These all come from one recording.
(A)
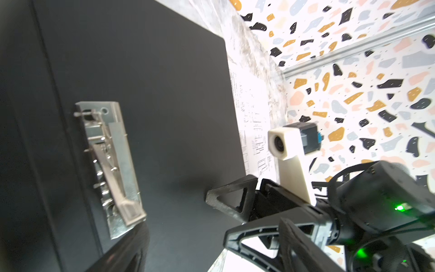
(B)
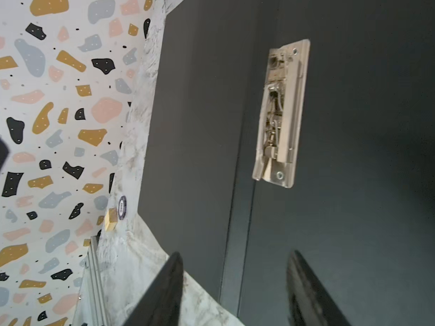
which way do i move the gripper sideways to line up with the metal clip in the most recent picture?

Right

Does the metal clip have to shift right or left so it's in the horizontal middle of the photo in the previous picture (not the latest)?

Right

